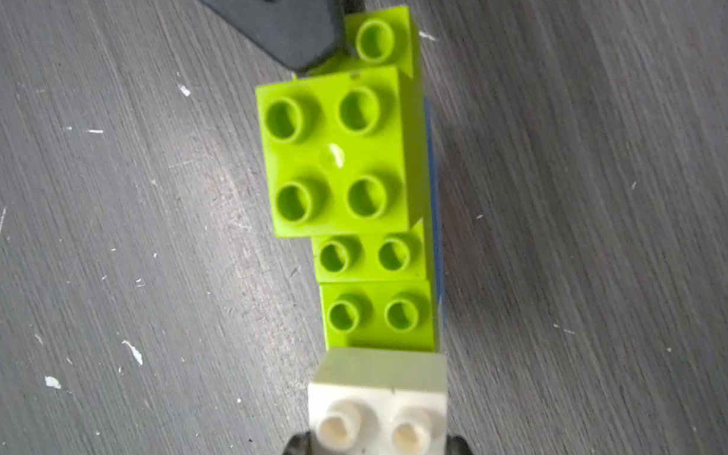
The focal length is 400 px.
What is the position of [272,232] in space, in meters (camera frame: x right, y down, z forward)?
(-0.045, 0.002, 0.203)

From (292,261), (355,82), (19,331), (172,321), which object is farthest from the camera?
(19,331)

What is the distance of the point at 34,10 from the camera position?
23.2cm

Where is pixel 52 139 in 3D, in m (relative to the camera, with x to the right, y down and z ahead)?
(-0.170, -0.045, 0.235)

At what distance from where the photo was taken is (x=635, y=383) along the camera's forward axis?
162 millimetres

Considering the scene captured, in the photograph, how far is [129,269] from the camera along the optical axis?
227 mm

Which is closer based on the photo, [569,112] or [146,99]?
[569,112]

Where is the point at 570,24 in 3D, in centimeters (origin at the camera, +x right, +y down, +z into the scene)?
(8.6, -7.9, 16.0)

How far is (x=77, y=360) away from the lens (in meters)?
0.242

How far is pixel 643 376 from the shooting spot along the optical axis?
16.1cm

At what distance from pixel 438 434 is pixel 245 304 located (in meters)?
0.146

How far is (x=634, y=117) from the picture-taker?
155mm

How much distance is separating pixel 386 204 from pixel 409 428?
4.6 centimetres

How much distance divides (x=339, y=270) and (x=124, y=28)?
0.199 metres

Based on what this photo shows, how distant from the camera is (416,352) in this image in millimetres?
99

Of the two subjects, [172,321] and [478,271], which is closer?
[478,271]

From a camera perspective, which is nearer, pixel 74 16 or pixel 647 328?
pixel 647 328

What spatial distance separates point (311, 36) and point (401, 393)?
0.249ft

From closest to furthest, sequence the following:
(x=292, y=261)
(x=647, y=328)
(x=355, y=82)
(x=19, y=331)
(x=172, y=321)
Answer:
(x=355, y=82), (x=647, y=328), (x=292, y=261), (x=172, y=321), (x=19, y=331)

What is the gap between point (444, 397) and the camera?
0.084 metres

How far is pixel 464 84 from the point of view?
17.3 centimetres

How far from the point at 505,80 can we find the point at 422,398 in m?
0.134

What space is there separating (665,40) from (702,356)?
0.400 ft
